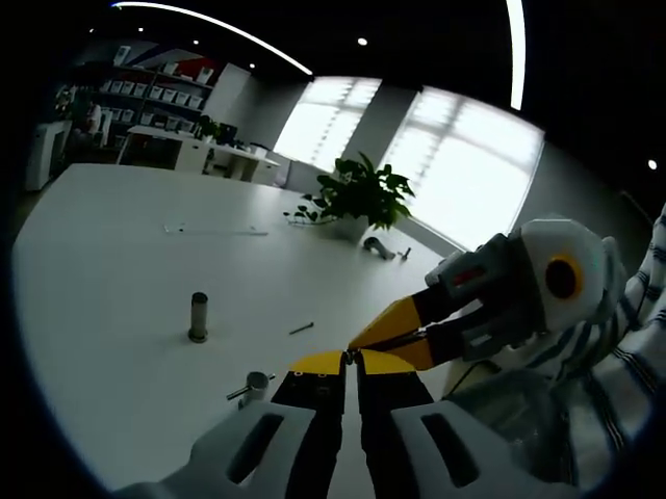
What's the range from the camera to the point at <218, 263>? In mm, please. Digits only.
364
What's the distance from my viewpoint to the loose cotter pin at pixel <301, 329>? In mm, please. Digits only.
327
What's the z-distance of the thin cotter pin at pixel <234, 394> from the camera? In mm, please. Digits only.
131
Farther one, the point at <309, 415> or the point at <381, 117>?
point at <381, 117>
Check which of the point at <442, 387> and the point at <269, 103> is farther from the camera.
point at <269, 103>
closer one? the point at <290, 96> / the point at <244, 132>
point at <290, 96>
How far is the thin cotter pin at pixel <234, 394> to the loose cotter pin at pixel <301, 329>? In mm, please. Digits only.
197
